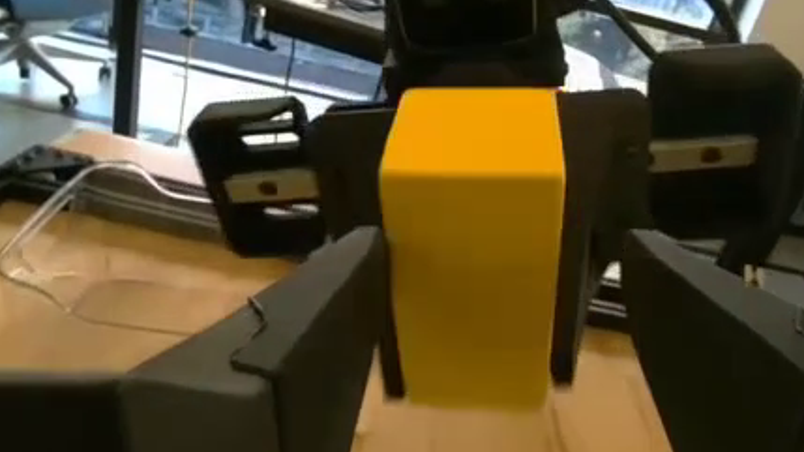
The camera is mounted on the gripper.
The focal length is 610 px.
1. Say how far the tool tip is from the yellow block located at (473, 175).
1.8cm.
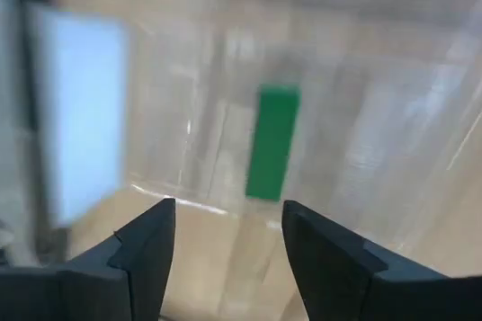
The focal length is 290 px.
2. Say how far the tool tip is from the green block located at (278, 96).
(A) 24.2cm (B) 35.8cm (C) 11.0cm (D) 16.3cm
(C) 11.0cm
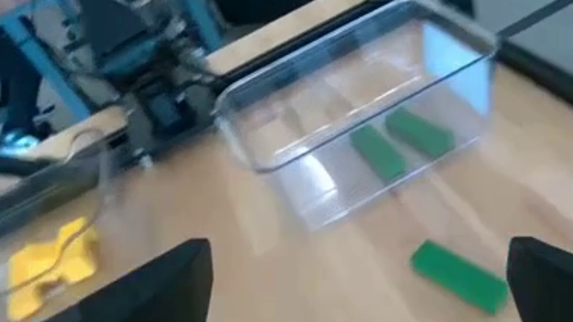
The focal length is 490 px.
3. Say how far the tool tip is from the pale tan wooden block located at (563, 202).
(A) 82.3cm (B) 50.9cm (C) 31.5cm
(C) 31.5cm
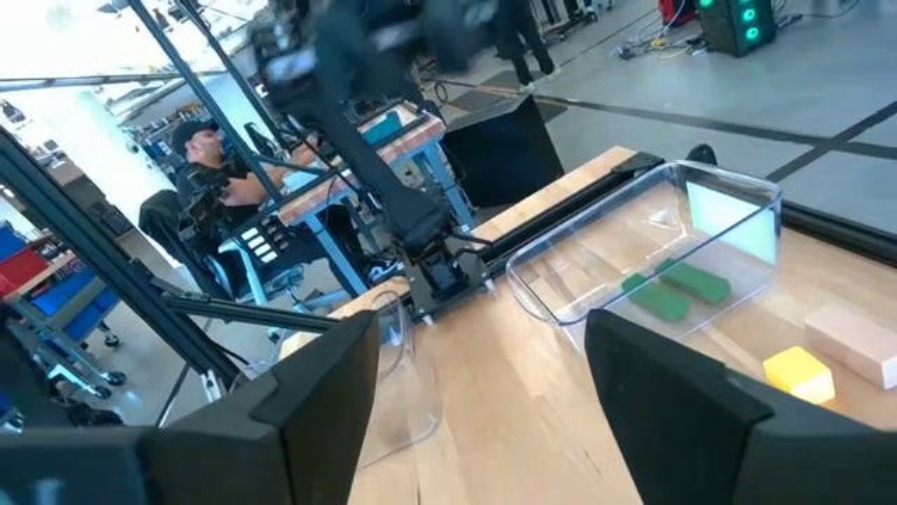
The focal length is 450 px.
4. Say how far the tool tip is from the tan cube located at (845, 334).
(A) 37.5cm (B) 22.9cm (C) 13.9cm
(A) 37.5cm
